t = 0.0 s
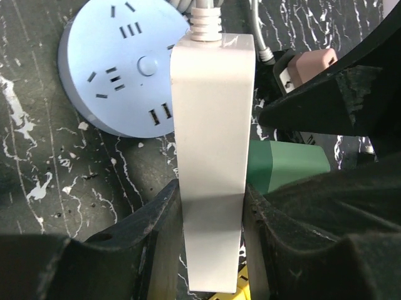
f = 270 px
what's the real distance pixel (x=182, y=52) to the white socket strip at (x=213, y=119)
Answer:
1.0 inches.
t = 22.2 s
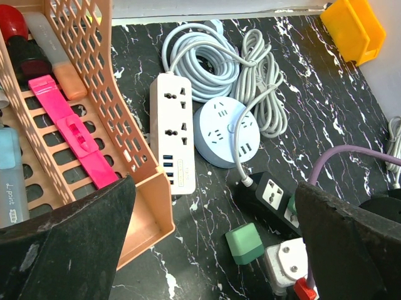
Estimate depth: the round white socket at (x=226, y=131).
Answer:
15.8 inches.
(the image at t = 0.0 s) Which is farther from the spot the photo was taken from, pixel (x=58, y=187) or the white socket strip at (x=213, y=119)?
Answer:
Pixel (x=58, y=187).
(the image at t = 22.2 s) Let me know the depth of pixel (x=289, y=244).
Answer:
10.3 inches.
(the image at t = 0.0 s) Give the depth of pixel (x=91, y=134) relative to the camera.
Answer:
8.4 inches.
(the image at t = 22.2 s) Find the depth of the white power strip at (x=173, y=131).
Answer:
13.8 inches.
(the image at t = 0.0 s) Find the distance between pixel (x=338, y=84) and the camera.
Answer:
6.2 inches.
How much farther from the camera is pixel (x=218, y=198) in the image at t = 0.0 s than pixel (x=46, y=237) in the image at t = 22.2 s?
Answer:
1.9 inches.
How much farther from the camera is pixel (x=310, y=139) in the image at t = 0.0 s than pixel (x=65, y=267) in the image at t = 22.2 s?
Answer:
10.1 inches.
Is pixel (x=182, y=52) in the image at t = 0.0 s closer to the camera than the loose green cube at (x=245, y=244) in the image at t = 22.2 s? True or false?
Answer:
True.
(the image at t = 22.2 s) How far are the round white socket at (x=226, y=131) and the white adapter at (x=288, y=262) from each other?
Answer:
8.2 inches.
